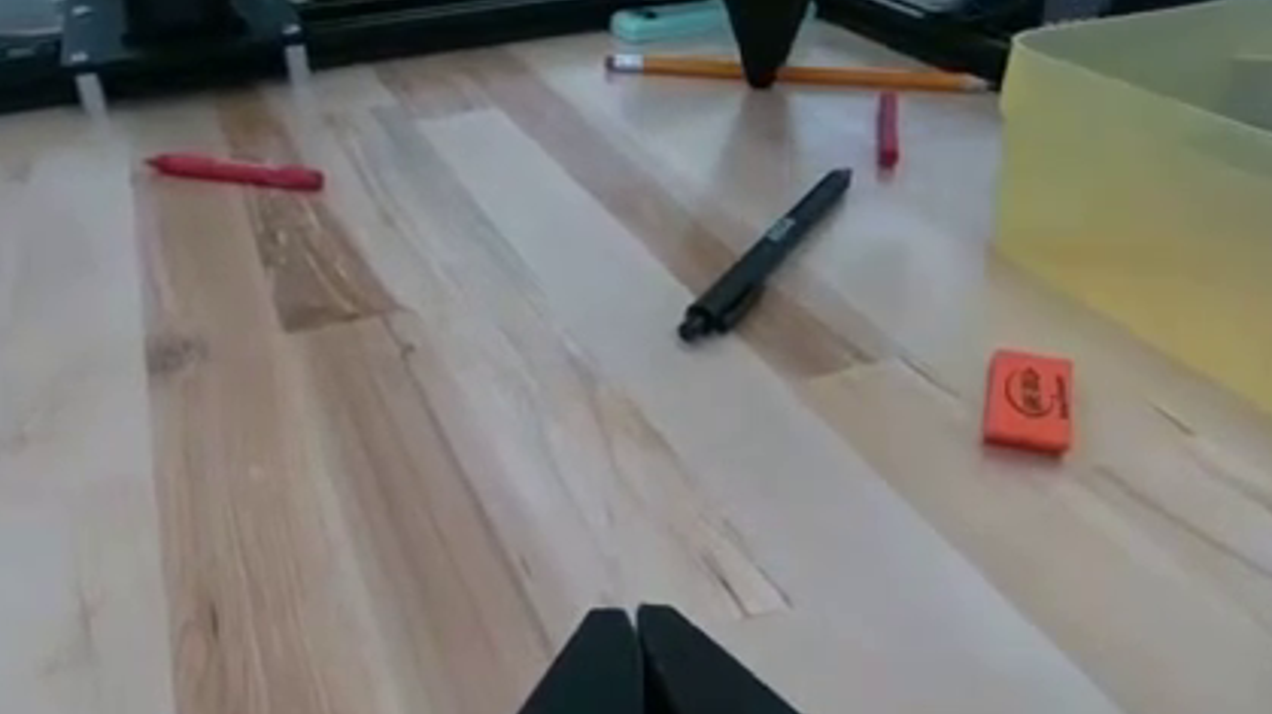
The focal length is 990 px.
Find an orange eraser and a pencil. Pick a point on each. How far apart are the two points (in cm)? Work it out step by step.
Orange eraser: at (1027, 402), depth ≈ 26.5 cm
Pencil: at (629, 65), depth ≈ 51.9 cm
Gap in the image plane ≈ 21.7 cm
Depth gap = 51.9 - 26.5 = 25.4 cm
Total distance = sqrt(gap in the image plane^2 + depth gap^2) = sqrt(21.7^2 + 25.4^2) = 33.4 cm
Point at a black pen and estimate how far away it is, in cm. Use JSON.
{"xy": [717, 311], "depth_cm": 30.8}
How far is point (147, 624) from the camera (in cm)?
22.2
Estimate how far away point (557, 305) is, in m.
0.33
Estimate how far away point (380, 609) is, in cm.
22.3
